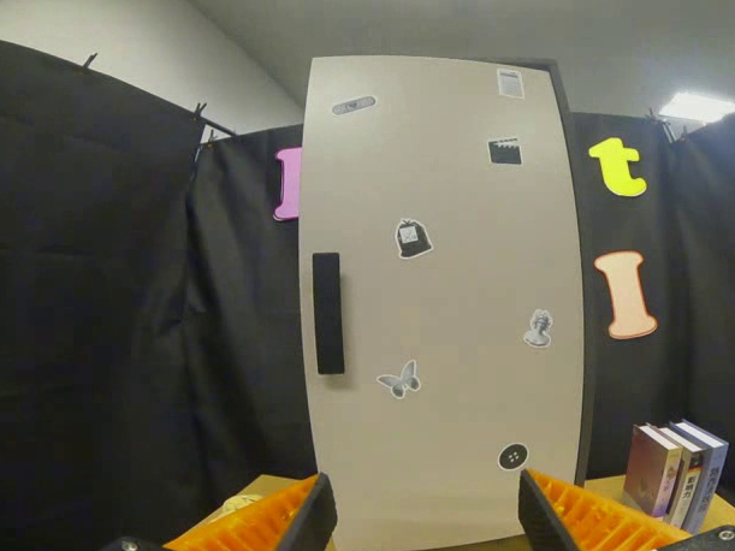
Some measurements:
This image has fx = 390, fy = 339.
The real-world distance between the spot at x=470, y=271 and the spot at x=354, y=185 is approximately 0.157m.
Comparing the spot at x=129, y=396 and the spot at x=230, y=440, the more distant object is the spot at x=230, y=440.
The depth of the spot at x=644, y=137 is 1.074m.
